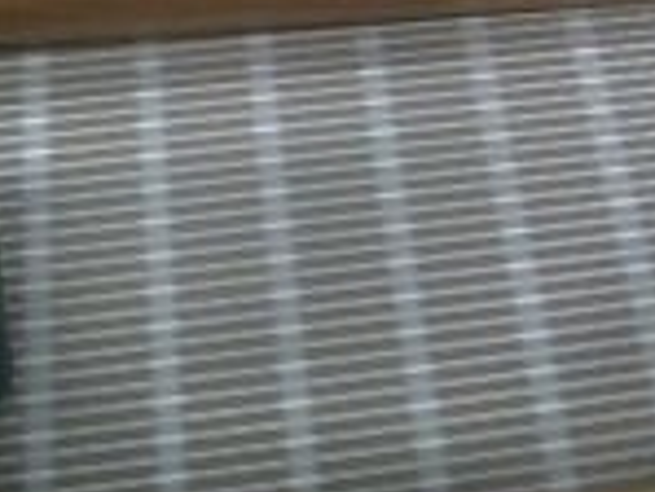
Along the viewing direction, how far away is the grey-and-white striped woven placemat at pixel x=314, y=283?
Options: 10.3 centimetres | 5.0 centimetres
10.3 centimetres
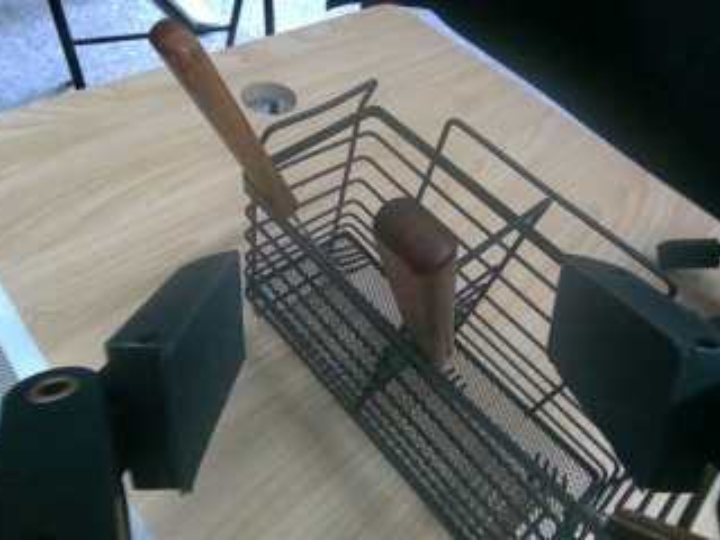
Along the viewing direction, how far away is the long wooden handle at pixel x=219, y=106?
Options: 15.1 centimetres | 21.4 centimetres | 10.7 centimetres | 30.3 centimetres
15.1 centimetres
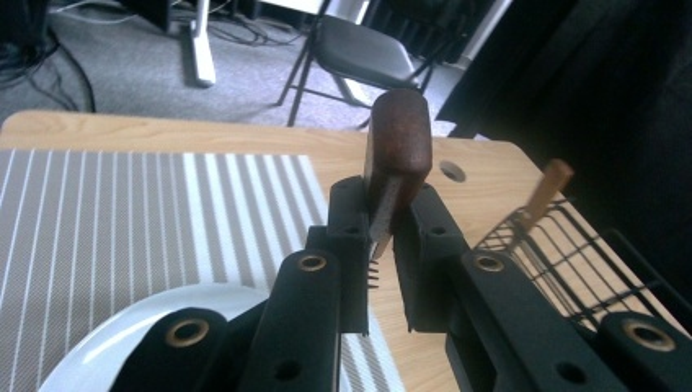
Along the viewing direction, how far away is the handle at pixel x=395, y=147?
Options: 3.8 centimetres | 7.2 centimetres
7.2 centimetres
